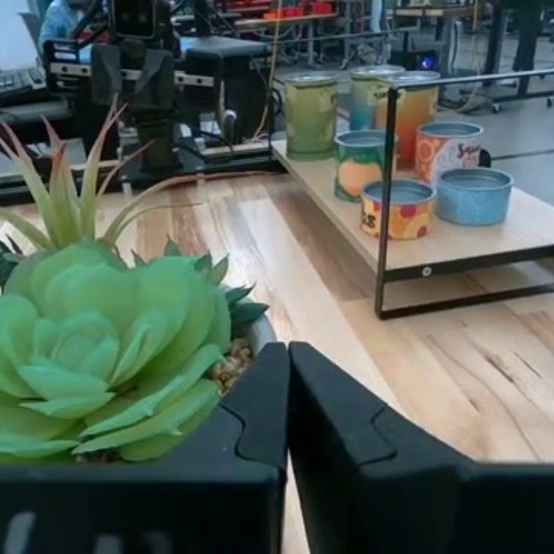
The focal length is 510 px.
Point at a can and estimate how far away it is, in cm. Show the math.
Location: (447, 140)
Edges: (417, 151), (479, 155)
Span in the image = √((479 - 417)² + (155 - 151)²) = 62 px
True span ≈ 6.2 cm
Distance from the camera = focal length · true span / span in the image = 510 · 6.2 / 62 = 51.0 cm
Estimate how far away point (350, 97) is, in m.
0.640
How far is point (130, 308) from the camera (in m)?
0.135
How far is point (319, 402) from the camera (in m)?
0.077
